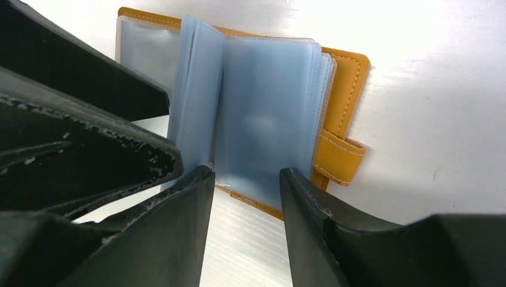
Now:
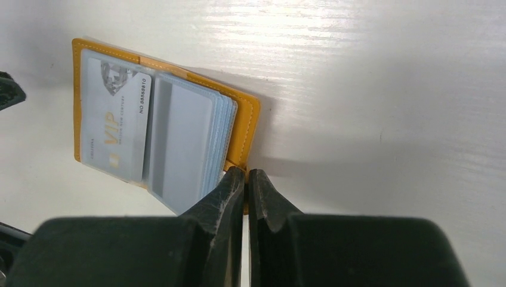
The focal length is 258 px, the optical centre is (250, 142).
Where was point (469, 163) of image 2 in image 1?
out of view
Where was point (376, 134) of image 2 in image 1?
[429, 174]
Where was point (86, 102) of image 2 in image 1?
hidden
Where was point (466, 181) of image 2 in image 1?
out of view
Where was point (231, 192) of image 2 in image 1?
on the gripper
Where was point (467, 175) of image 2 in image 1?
out of view
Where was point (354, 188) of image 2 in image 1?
hidden
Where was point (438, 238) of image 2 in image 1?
on the gripper
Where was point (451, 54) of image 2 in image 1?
out of view
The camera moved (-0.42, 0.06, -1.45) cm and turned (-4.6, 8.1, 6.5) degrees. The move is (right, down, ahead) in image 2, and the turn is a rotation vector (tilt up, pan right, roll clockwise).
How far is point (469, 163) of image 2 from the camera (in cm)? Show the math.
Same point in image 1: out of view, so can't triangulate
Depth: about 14.2 cm
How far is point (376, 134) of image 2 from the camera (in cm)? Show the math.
Same point in image 1: (429, 174)
Lens distortion: small
Without the rotation = (429, 174) rotated by (4.6, -8.1, -6.5) degrees = (380, 135)
Shift in x = 380 - 376 = 4 px, too small to triangulate
Depth: about 15.2 cm
